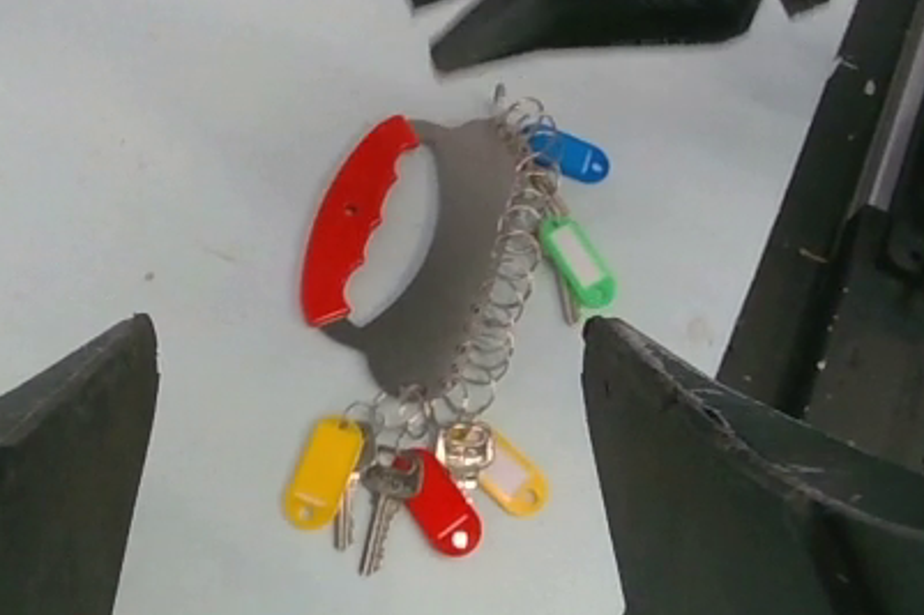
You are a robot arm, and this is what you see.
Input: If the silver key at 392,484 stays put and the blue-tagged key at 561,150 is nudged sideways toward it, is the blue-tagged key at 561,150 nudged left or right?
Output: Left
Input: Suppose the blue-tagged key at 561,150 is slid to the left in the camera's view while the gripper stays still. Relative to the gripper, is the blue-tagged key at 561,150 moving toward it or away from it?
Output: Toward it
